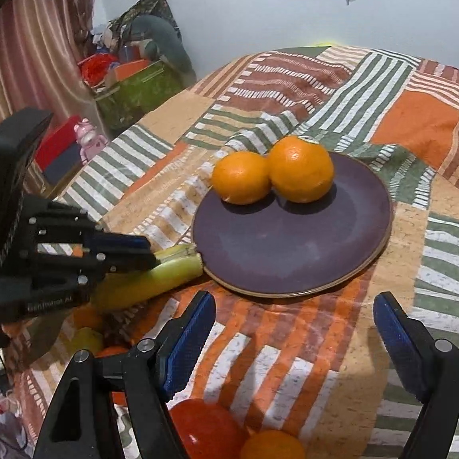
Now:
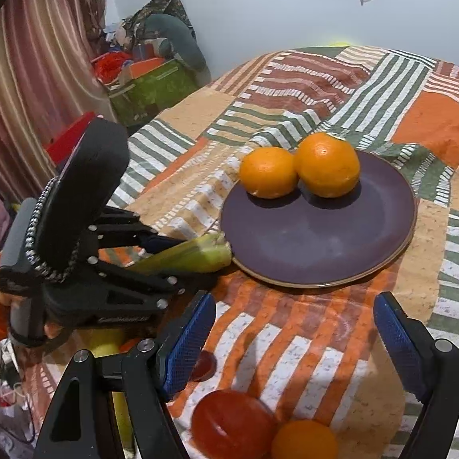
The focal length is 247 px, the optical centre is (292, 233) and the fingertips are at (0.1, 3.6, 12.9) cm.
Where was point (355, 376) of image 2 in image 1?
[325, 387]
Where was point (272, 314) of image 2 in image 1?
[242, 323]
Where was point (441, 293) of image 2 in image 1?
[416, 303]
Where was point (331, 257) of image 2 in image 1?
[303, 264]
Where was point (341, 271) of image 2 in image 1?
[312, 279]
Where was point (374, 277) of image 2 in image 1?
[346, 286]
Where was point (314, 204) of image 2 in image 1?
[288, 210]
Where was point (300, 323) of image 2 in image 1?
[270, 332]
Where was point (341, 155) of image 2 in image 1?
[312, 159]
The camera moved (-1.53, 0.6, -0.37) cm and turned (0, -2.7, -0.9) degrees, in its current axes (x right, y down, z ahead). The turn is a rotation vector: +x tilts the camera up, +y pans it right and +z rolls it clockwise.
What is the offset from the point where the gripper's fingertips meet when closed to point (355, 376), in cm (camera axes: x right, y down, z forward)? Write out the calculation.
Same point in image 1: (325, 387)
Lens distortion: too large to triangulate
Depth by eye ≈ 13.8 cm
Right of the camera ≈ 4.1 cm
Down from the camera ≈ 9.3 cm
From the fingertips = (right, down, depth) − fingertips = (4.1, 9.3, 13.8) − (0.1, 3.6, 12.9) = (4.0, 5.7, 0.9) cm
Would the fingertips close on that exact spot? no
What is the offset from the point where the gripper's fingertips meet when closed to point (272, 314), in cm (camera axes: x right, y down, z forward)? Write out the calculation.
Same point in image 1: (242, 323)
Lens distortion: too large to triangulate
Depth by eye ≈ 17.9 cm
Right of the camera ≈ -1.5 cm
Down from the camera ≈ 6.1 cm
From the fingertips = (right, down, depth) − fingertips = (-1.5, 6.1, 17.9) − (0.1, 3.6, 12.9) = (-1.6, 2.5, 5.0) cm
Would the fingertips close on that exact spot? no
